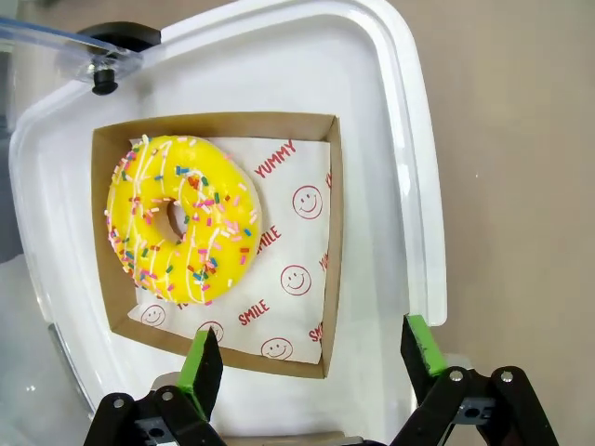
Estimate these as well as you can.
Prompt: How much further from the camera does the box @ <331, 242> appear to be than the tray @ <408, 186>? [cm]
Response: 2.7

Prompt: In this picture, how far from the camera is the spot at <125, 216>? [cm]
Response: 16.7

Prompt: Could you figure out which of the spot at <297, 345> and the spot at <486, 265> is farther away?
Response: spot at <297, 345>

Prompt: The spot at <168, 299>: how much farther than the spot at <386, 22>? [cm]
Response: 4.5

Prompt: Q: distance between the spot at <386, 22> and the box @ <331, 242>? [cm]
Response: 11.2

